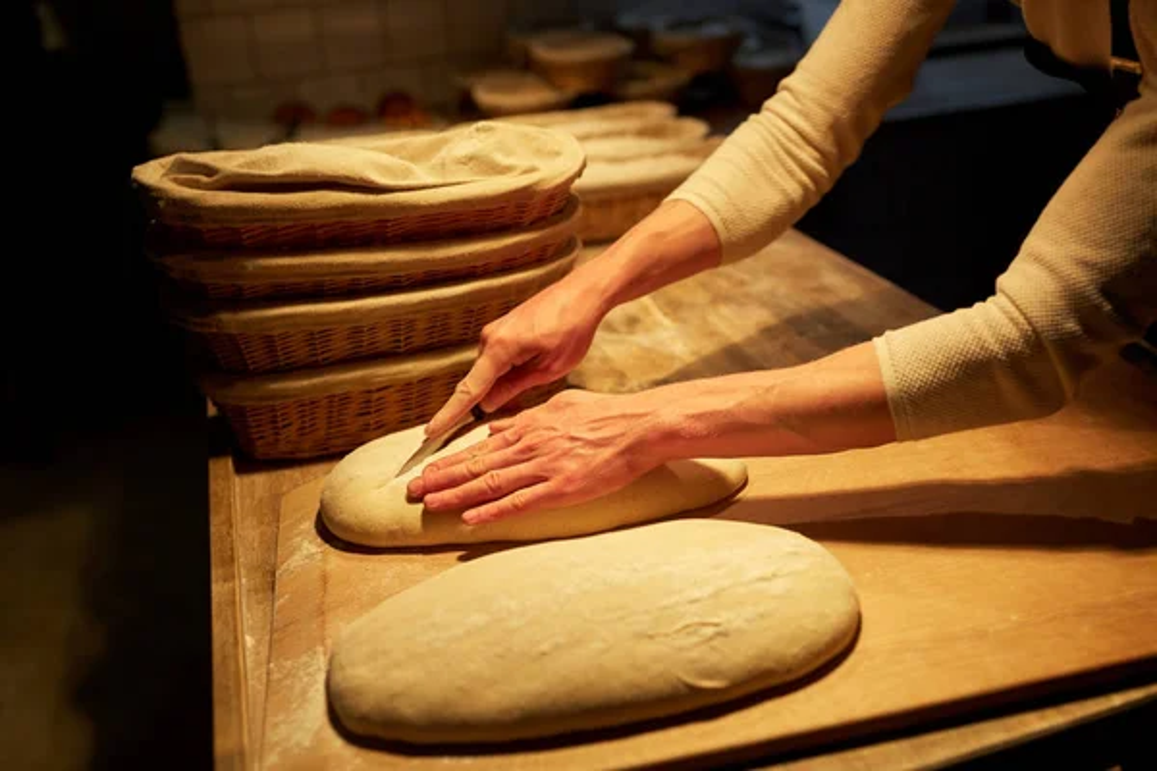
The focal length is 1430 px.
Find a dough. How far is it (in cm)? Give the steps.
Position in the image: (594, 635)
Endpoints: (328, 681), (853, 588)
Apparent span = √((853 − 328)² + (681 − 588)²) = 533 px
True span ≈ 34.8 cm
Distance from the camera = focal length × true span ÷ apparent span = 1430 × 34.8 ÷ 533 = 93.4 cm
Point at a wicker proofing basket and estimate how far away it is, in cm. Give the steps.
Position in the image: (361, 207)
Endpoints: (145, 207), (581, 172)
Apparent span = √((581 − 145)² + (207 − 172)²) = 437 px
True span ≈ 34.1 cm
Distance from the camera = focal length × true span ÷ apparent span = 1430 × 34.1 ÷ 437 = 111.6 cm
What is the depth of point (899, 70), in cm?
125.9
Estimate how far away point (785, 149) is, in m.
1.27
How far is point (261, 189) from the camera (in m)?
1.10
